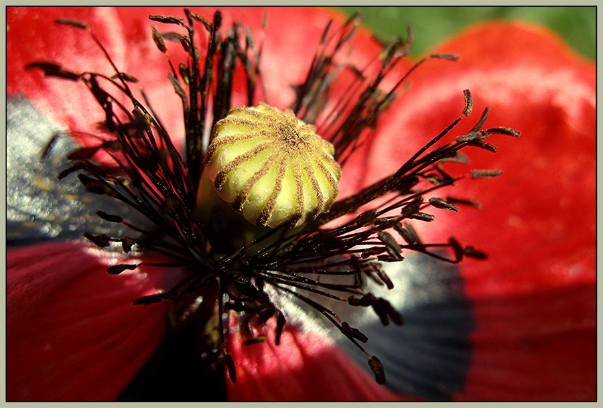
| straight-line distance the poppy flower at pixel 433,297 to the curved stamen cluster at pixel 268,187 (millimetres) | 33 |
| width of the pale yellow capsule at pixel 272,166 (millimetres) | 13 |
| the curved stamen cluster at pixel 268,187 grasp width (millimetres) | 48 |
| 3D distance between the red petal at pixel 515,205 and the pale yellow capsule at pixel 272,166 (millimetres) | 40 |
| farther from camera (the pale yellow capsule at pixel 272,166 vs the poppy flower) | poppy flower |
